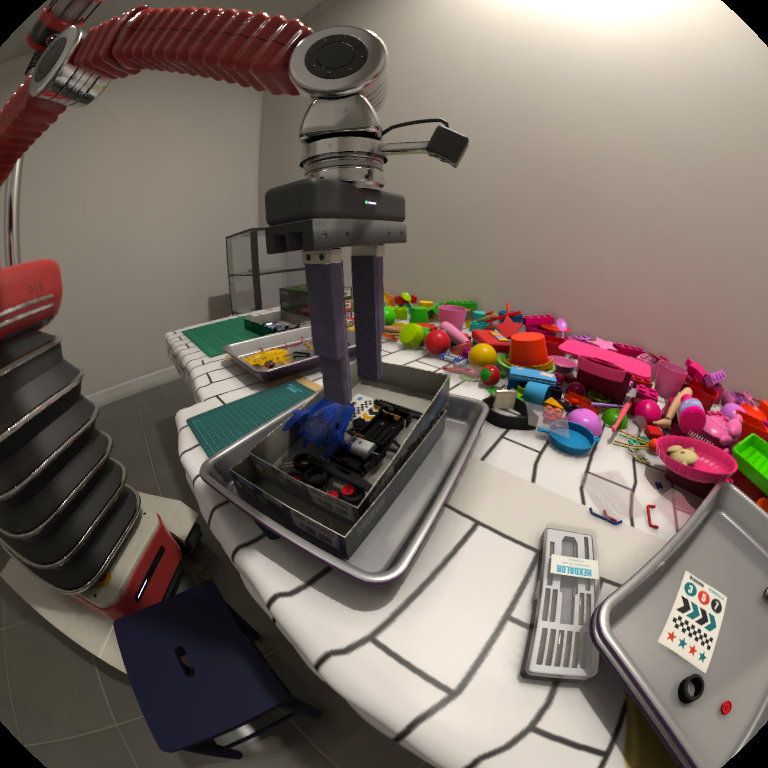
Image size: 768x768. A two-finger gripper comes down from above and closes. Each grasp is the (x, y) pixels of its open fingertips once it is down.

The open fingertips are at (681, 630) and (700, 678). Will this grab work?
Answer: No

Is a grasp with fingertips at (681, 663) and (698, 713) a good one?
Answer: Yes

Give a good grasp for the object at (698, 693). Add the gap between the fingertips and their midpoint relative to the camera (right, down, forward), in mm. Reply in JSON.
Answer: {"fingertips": [[683, 666], [692, 713]], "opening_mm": 45, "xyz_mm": [220, 221, 53]}

